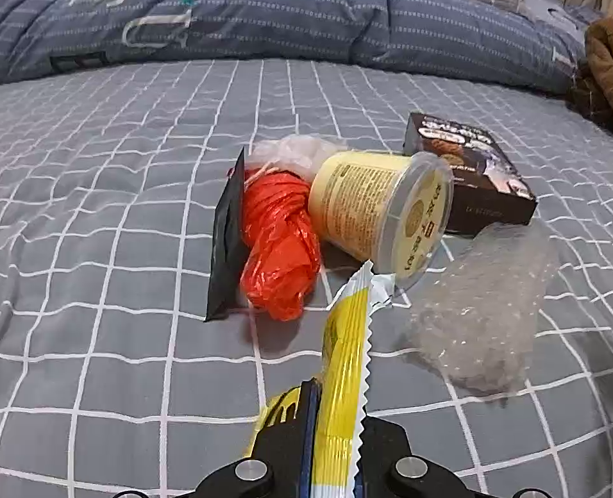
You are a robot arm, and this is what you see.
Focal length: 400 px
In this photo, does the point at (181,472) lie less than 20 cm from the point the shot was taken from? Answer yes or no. yes
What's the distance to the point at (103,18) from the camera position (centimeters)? That's 65.4 cm.
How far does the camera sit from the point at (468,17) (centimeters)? Maybe 71.3 cm.
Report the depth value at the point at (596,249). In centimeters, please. Maybe 32.1 cm.
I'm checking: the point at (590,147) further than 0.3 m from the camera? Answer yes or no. yes
